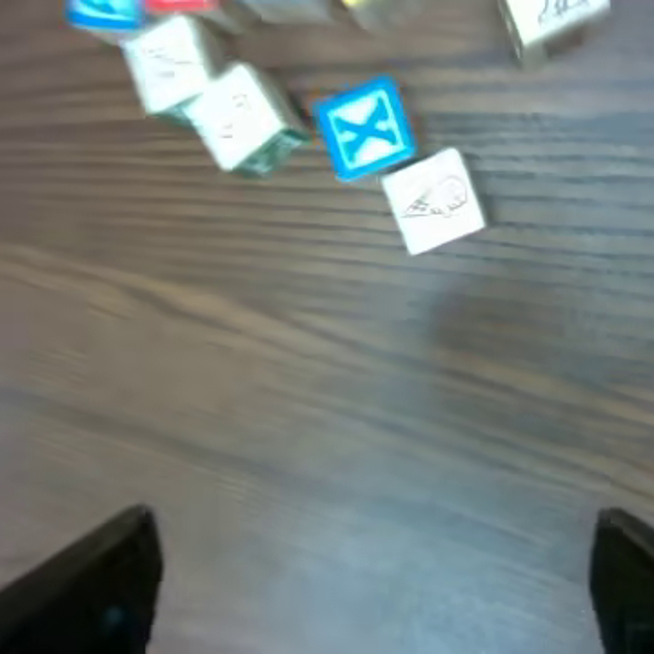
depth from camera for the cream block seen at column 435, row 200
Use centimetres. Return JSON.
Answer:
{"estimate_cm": 20.8}
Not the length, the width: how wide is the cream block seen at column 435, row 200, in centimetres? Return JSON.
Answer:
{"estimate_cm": 3.0}
